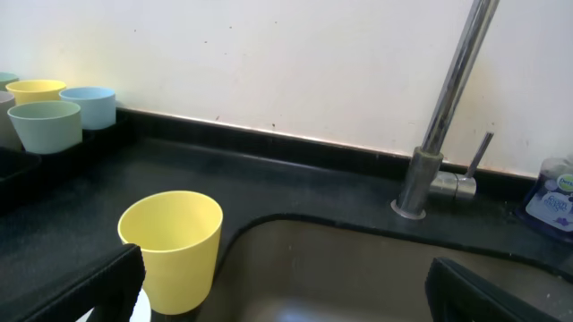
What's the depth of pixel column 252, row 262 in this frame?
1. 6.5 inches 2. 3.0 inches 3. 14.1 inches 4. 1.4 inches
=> 3
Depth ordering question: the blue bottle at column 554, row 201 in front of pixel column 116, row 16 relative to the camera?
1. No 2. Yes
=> 2
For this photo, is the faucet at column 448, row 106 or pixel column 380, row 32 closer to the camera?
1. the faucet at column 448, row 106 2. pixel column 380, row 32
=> 1
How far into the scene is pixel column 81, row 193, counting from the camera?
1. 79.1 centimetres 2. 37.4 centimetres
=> 2
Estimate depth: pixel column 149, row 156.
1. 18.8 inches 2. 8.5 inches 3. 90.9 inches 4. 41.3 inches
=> 1
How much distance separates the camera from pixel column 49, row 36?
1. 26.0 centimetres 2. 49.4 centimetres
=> 2
